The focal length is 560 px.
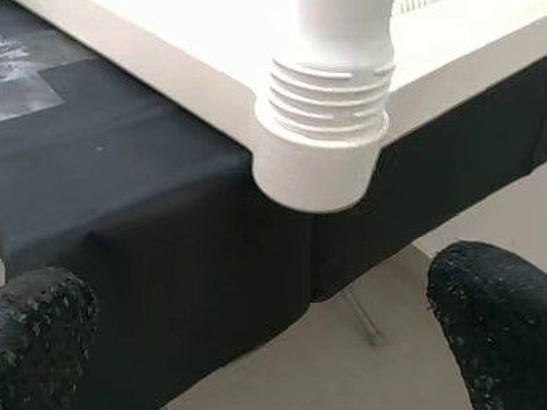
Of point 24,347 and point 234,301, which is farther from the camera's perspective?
point 234,301

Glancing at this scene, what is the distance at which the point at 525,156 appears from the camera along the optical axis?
43.2cm

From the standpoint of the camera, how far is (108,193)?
24.0 centimetres

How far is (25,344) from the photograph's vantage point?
7.0 centimetres

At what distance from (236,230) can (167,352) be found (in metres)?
0.068

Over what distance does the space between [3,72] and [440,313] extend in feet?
1.012

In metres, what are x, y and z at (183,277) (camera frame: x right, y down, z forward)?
(-0.041, 0.033, 0.254)

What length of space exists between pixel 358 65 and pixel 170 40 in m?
0.135

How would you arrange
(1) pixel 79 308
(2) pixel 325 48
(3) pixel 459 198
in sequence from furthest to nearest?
(3) pixel 459 198, (2) pixel 325 48, (1) pixel 79 308

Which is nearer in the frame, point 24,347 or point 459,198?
point 24,347

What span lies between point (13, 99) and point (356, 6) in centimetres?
19.6

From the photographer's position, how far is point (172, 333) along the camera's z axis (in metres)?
0.262

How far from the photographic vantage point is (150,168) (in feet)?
0.847

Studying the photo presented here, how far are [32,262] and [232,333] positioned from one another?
0.115 m

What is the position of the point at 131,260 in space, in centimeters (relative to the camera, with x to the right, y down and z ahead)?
(-6.0, 2.4, 23.3)

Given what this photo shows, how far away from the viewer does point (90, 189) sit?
0.242 m

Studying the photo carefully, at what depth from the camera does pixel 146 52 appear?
1.061ft

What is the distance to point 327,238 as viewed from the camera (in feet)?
1.017

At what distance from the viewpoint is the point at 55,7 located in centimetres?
38.3

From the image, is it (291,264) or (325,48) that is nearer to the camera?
(325,48)

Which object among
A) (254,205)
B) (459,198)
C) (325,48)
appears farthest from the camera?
(459,198)

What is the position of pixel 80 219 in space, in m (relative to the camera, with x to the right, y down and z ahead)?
(-0.080, 0.006, 0.227)

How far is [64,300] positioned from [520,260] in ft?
0.241
